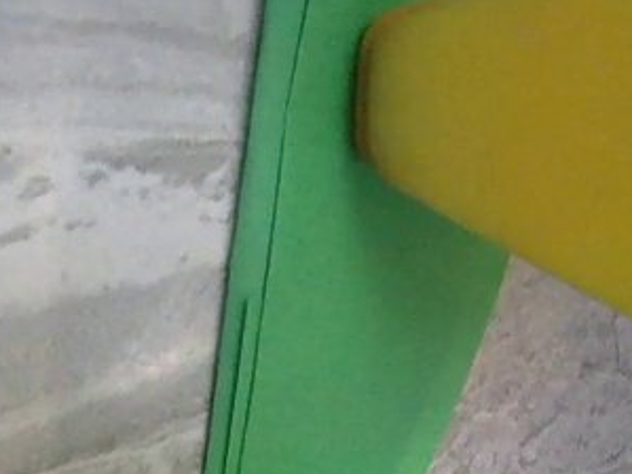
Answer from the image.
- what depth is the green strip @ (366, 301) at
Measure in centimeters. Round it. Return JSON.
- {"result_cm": 9}
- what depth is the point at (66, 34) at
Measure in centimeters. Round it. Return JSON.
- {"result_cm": 7}
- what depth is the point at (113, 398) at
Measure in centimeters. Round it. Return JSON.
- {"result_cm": 7}
